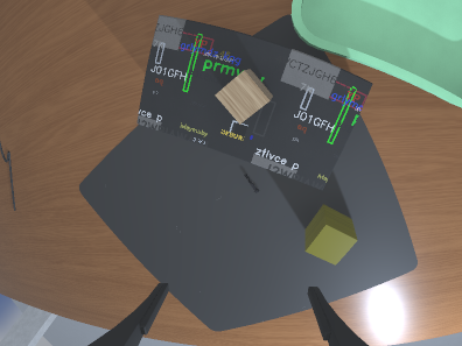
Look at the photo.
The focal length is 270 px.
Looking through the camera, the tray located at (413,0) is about 13.8 centimeters away.
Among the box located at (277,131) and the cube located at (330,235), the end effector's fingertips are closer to the box.
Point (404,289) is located 26.8 centimeters from the end effector's fingertips.
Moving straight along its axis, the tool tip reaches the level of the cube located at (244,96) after 3.3 centimeters.
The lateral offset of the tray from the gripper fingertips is 13.4 centimeters to the right.
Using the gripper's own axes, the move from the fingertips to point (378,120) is 11.3 centimeters to the right, 8.9 centimeters up and 10.3 centimeters forward.
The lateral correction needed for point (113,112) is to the left.
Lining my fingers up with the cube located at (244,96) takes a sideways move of 0.2 centimeters to the right.
